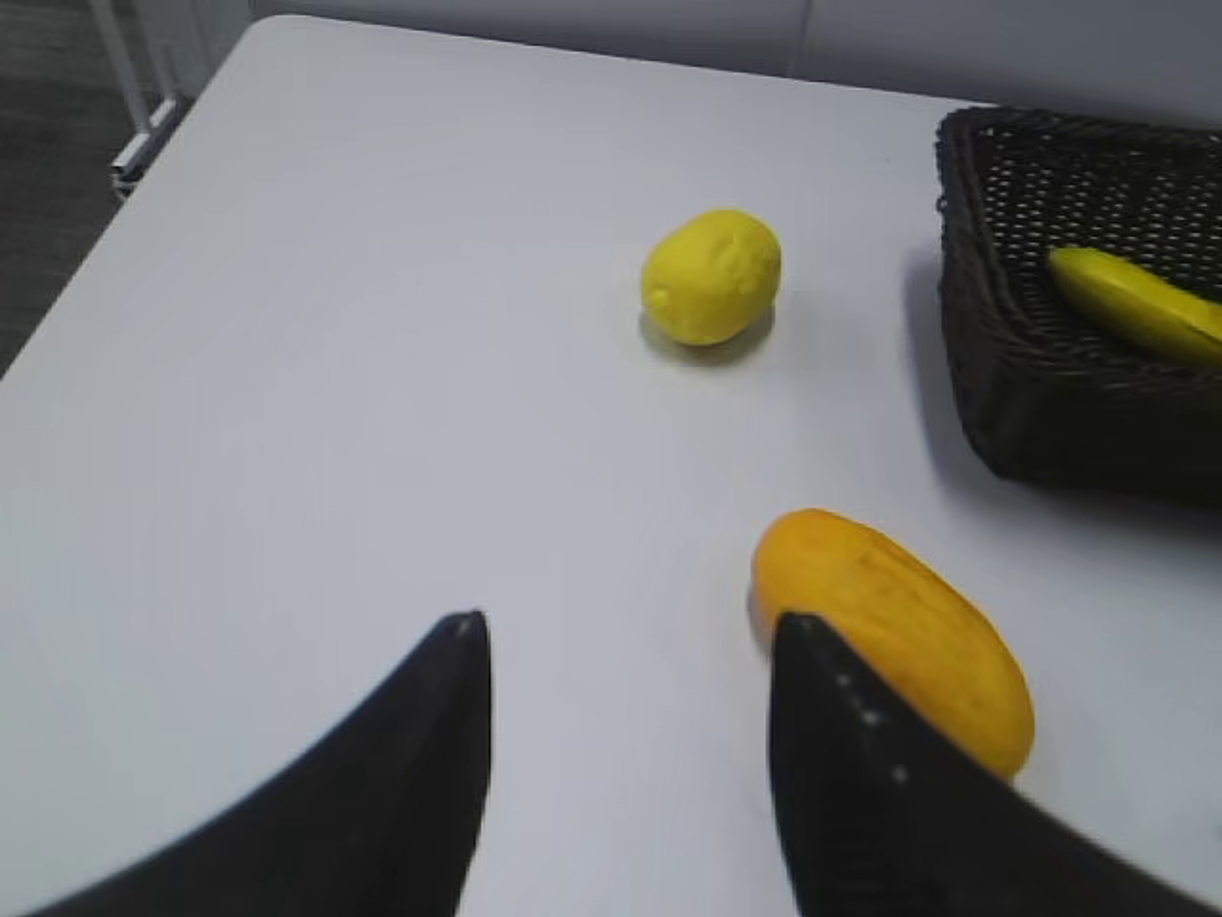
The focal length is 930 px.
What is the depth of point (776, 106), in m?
0.65
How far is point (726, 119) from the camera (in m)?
0.63
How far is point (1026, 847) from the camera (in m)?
0.07
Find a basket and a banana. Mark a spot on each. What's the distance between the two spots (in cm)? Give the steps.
Basket: at (1060, 402), depth ≈ 37.8 cm
Banana: at (1140, 306), depth ≈ 46.3 cm
Offset across the image ≈ 9.3 cm
Depth offset = 46.3 − 37.8 = 8.5 cm
Distance = √(offset across the image² + depth offset²) = √(9.3² + 8.5²) = 12.6 cm
